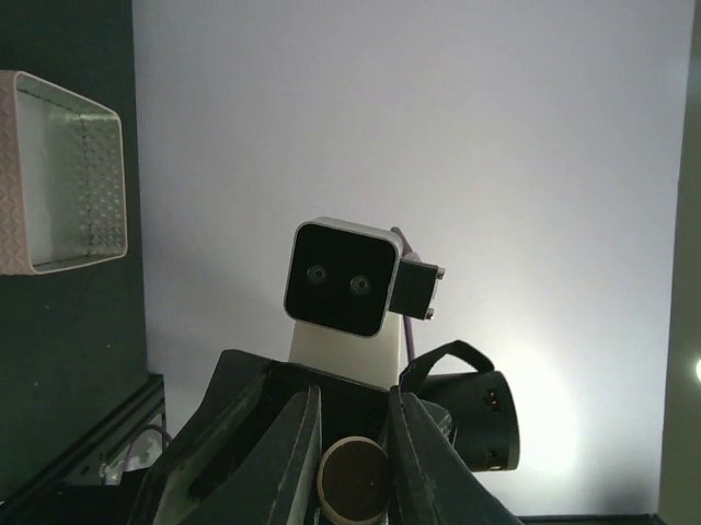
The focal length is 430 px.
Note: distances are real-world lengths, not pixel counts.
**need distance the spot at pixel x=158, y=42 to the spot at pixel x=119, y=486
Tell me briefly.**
Straight line: 64.8 cm.

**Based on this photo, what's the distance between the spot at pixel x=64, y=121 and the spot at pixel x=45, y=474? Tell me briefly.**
Around 38.0 cm.

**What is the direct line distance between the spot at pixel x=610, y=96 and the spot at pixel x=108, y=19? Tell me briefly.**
Best guess: 79.1 cm.

